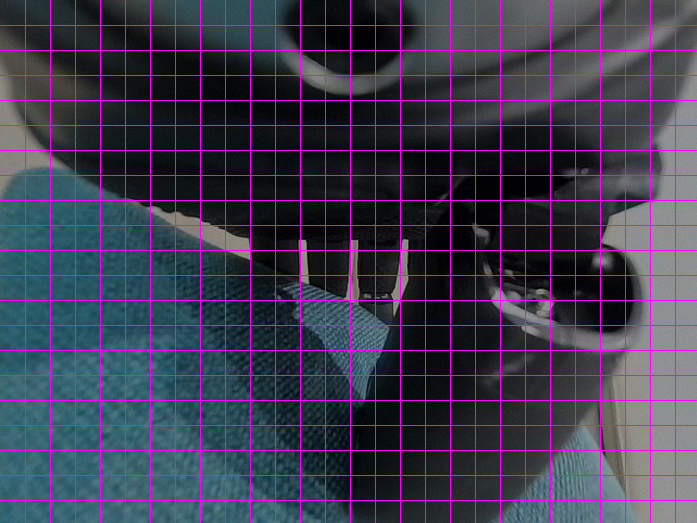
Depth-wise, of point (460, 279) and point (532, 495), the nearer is point (460, 279).
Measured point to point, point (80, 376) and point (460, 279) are 8 cm apart.
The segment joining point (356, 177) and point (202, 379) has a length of 6 cm.
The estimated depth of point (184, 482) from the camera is 7 cm.
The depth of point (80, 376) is 7 cm.
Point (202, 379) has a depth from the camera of 8 cm.
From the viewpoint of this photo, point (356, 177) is 6 cm away.
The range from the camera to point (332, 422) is 8 cm.
